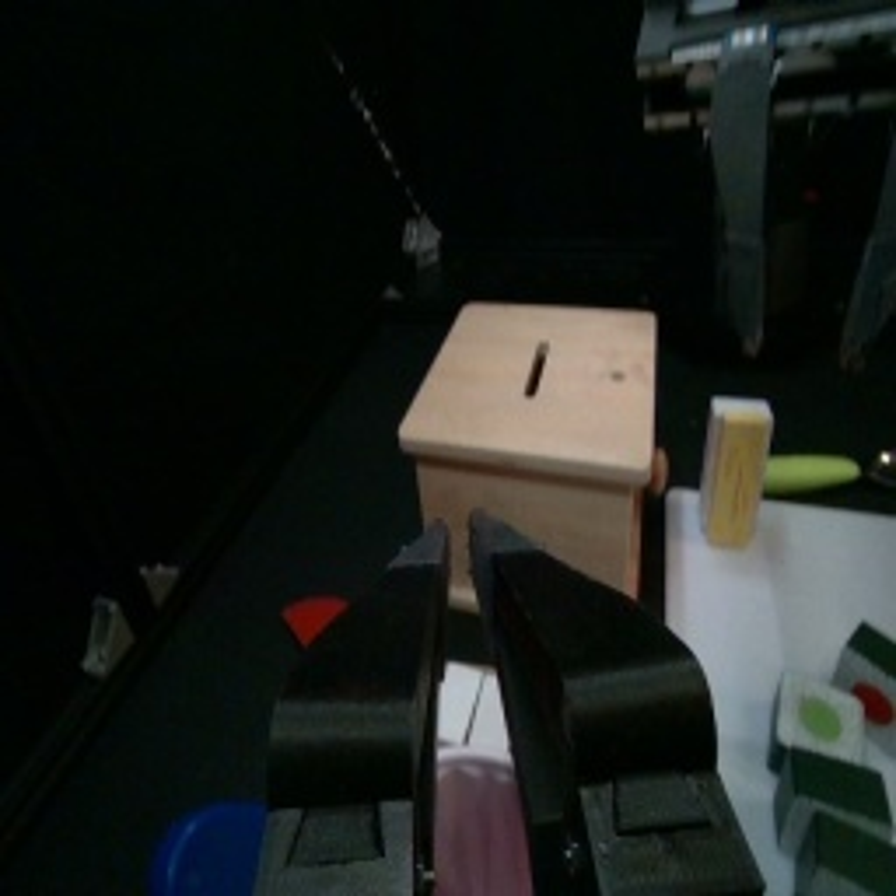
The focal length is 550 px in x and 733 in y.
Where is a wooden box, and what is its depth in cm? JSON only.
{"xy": [537, 425], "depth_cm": 31.1}
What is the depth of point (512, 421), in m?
0.317
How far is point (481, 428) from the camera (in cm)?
31.7
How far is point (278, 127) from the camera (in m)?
0.494
